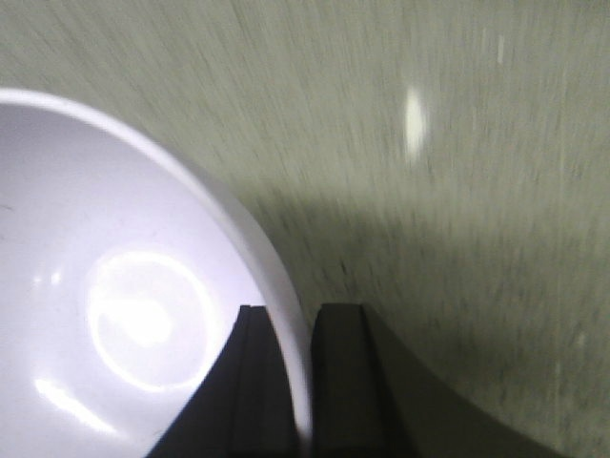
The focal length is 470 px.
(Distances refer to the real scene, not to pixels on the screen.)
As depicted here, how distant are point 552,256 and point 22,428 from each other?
260 mm

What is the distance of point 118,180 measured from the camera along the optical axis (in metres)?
0.132

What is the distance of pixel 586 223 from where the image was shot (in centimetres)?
27.3

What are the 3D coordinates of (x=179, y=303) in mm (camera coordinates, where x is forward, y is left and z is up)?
(150, 39, -28)

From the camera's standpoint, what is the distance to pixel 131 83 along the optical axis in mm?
309

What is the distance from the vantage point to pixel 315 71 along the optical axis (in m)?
0.306

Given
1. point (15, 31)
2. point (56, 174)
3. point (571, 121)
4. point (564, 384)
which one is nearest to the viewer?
point (56, 174)

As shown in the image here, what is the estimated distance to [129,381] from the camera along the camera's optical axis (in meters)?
0.153

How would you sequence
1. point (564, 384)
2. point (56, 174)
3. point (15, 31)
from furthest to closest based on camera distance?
point (15, 31)
point (564, 384)
point (56, 174)

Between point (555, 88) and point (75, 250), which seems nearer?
point (75, 250)

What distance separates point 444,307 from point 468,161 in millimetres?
89

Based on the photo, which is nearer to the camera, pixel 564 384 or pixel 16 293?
pixel 16 293

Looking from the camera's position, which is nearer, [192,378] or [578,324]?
[192,378]

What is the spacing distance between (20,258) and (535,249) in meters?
0.250

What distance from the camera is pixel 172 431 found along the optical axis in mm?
70

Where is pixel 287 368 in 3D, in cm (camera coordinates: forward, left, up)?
(8.7, 0.3, -2.8)

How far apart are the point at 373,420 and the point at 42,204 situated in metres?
0.115

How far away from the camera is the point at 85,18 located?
32.3cm

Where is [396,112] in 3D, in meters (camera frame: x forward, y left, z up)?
(0.297, -0.058, 0.064)

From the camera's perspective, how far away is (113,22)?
0.321m

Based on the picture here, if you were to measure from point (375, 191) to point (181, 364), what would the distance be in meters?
0.166

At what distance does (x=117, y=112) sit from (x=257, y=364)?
25.8 cm

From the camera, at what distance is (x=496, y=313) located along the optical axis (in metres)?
0.260
